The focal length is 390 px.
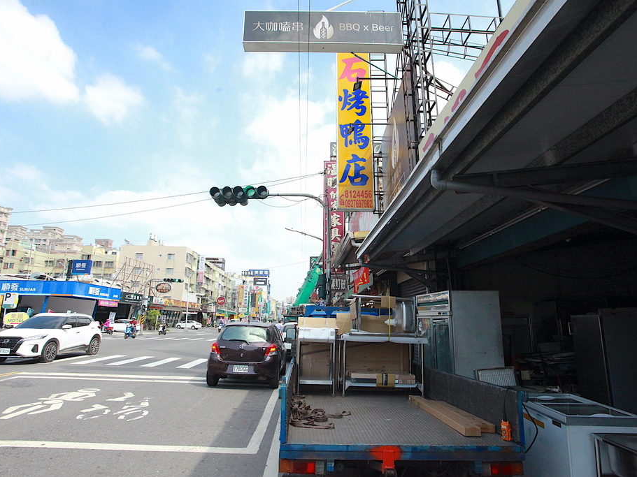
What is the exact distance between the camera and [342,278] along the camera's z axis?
2580 centimetres

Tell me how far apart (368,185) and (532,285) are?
4845 mm

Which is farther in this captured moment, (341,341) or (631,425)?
(341,341)

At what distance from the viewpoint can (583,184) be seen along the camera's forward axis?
5.07 m

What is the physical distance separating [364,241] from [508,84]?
6554 mm

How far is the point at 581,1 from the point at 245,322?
936 centimetres

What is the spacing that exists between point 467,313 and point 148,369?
10.0 metres

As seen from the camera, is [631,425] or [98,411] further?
[98,411]

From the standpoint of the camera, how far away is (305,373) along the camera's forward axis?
6168mm

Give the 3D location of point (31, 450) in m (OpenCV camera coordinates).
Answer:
(-3.51, 2.59, 4.89)

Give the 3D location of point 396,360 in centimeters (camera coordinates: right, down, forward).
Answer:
(125, 194, 624)

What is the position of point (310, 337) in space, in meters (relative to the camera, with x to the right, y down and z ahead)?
(-0.11, 1.50, 5.95)

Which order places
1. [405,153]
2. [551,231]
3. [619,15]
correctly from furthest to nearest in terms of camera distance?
1. [405,153]
2. [551,231]
3. [619,15]

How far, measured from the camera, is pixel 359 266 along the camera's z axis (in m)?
14.0

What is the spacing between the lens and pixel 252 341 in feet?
31.9

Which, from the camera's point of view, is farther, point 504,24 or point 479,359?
point 479,359

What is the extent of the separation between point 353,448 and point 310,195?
41.8ft

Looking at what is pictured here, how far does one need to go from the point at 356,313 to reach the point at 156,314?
5274 centimetres

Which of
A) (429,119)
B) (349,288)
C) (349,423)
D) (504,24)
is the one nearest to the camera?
(504,24)

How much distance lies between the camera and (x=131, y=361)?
1423 centimetres

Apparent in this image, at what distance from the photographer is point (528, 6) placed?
259 cm

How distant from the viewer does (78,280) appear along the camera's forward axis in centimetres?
4384

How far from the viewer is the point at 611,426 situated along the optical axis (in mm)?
3320
